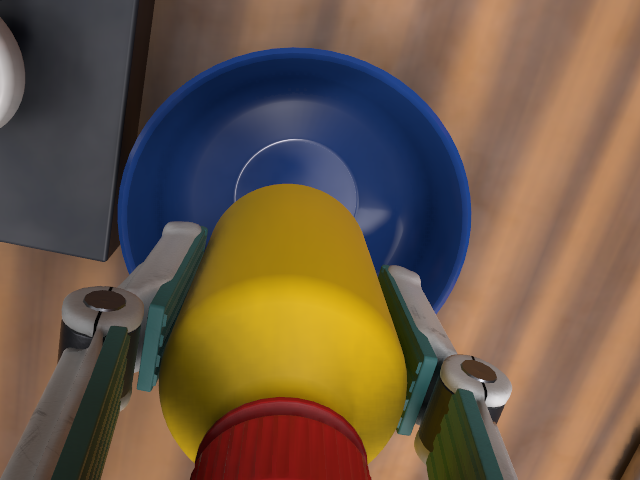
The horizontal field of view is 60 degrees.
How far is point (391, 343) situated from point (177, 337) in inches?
1.90

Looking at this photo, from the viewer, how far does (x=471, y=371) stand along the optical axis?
0.427 ft

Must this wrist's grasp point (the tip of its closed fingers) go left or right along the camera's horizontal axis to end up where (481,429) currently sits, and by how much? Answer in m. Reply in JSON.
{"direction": "right", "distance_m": 0.043}

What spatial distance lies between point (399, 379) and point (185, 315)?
51 mm

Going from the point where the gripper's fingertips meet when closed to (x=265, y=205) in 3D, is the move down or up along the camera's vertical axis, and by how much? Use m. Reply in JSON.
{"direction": "up", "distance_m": 0.030}

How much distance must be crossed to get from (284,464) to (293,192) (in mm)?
112

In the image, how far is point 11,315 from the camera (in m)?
0.302

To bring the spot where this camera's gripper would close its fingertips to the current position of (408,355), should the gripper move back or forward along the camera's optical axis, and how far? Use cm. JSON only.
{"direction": "back", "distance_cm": 2.6}

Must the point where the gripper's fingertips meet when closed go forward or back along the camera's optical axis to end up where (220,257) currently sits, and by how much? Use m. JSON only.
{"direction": "back", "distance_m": 0.025}

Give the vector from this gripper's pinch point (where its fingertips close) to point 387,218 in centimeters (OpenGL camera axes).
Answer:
(4.4, 3.0, -10.6)

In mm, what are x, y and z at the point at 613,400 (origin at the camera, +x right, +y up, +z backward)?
(183, -100, -342)

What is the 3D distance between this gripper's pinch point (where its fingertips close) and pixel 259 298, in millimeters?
53

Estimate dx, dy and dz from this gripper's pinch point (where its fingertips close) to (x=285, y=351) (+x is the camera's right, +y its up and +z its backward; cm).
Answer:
(0.3, -0.4, 5.8)

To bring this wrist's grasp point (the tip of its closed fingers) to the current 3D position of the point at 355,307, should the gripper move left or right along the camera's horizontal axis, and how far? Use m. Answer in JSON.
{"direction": "right", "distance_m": 0.018}

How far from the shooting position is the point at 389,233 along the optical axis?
279 mm

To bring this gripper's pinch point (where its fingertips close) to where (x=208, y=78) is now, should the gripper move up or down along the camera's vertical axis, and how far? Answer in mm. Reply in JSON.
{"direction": "up", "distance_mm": 81}

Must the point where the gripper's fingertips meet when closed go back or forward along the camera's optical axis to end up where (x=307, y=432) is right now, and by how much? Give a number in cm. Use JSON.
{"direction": "back", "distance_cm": 7.6}

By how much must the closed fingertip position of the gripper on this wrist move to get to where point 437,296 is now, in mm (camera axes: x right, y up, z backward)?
(63, -7, -79)

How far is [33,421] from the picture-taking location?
0.307 feet

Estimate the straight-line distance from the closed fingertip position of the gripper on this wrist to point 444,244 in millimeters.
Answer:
105
